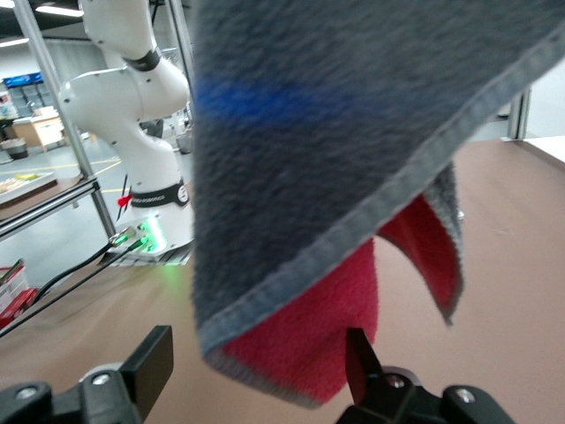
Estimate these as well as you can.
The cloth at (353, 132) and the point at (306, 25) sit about 2.7 cm from each other.
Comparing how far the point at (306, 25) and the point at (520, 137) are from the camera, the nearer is the point at (306, 25).
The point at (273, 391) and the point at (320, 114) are 10.7 cm apart.
